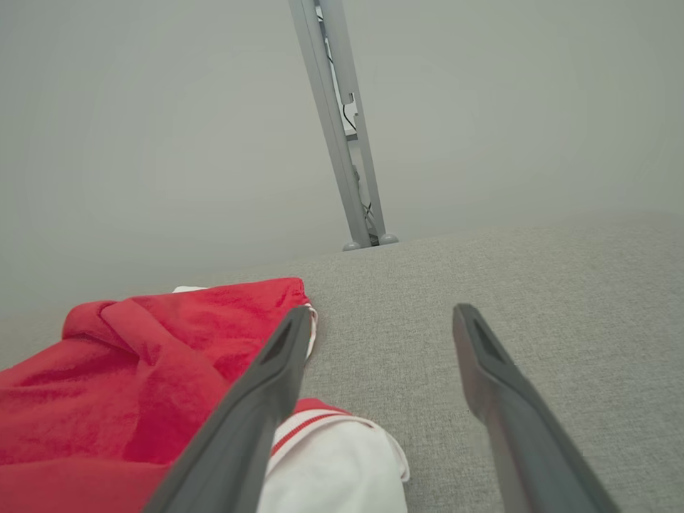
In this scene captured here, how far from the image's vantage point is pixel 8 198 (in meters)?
0.719

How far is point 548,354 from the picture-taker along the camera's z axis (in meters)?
0.208

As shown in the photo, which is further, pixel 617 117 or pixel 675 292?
pixel 617 117

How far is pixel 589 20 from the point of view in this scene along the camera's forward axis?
508mm

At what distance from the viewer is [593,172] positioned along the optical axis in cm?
61.0

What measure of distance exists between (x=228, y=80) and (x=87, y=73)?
223mm

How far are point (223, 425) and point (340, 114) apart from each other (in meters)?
0.618

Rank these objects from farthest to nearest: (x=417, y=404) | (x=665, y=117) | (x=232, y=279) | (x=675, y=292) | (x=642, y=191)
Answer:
1. (x=642, y=191)
2. (x=665, y=117)
3. (x=232, y=279)
4. (x=675, y=292)
5. (x=417, y=404)

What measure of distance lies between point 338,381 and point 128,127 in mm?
625

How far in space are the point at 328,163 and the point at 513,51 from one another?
34.3 cm

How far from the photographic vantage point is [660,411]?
0.525 feet

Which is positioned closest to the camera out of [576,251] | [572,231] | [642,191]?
[576,251]

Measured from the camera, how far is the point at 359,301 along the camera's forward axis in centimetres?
30.6

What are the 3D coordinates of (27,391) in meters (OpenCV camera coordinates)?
(-0.191, 0.082, 0.221)

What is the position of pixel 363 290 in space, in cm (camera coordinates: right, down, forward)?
(2.0, 3.1, 32.4)

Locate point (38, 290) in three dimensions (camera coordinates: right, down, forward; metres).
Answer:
(-0.667, 0.076, 0.821)

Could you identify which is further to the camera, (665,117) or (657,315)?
(665,117)

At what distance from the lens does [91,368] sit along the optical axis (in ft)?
0.790

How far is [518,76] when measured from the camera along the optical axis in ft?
1.822

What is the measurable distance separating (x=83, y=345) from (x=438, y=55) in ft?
1.908

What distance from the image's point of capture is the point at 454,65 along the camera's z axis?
0.560m

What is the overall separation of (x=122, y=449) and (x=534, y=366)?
0.253 m

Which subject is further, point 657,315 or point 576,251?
point 576,251
